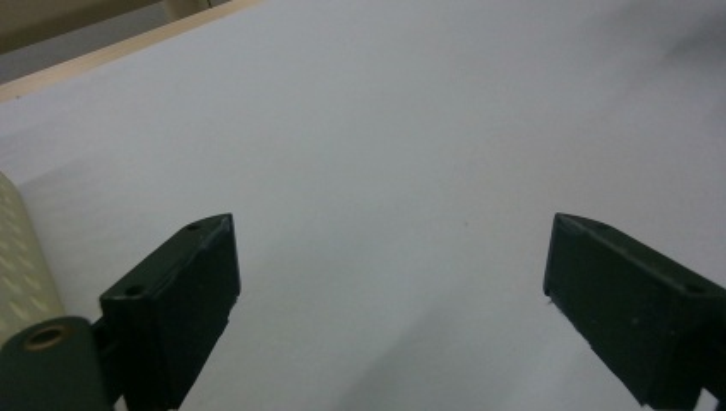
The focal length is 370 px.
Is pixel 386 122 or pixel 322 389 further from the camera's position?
pixel 386 122

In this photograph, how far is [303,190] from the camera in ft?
0.723

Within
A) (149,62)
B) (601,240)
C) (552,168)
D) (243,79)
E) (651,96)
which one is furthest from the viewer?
(149,62)

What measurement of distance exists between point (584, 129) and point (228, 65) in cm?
28.9

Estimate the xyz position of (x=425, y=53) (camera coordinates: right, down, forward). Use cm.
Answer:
(5.4, -13.1, 32.0)

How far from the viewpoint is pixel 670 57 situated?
0.947 ft

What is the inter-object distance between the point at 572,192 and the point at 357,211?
0.120m

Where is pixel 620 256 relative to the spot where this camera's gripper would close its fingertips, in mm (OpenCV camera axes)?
(42, 2, -40)

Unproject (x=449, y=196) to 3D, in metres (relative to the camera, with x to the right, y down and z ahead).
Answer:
(0.049, -0.006, 0.210)

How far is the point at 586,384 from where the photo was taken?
0.464 ft

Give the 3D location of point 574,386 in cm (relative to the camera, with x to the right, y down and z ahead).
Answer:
(8.1, 6.9, 14.1)

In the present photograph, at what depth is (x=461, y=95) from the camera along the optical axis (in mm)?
275

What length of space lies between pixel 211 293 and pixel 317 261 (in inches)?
4.20

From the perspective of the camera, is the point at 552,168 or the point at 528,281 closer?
the point at 528,281

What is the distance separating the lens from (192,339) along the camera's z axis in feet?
0.240

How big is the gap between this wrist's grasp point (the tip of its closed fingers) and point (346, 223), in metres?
0.090

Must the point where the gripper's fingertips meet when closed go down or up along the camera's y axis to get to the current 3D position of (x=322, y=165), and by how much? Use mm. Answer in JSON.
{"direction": "up", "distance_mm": 33}

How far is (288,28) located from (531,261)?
1.066 feet

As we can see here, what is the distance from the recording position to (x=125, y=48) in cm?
41.7

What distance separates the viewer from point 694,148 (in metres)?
0.221

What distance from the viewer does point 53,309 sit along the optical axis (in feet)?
0.547

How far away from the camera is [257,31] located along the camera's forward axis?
0.373 m

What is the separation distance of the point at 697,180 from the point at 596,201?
0.060 meters

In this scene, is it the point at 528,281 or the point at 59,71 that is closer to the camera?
the point at 528,281

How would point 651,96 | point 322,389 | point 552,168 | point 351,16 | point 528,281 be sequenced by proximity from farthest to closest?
point 351,16, point 651,96, point 552,168, point 528,281, point 322,389

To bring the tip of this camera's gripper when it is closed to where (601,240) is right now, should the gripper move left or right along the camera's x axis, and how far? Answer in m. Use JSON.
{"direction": "right", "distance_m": 0.041}

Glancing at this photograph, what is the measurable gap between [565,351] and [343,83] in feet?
0.777
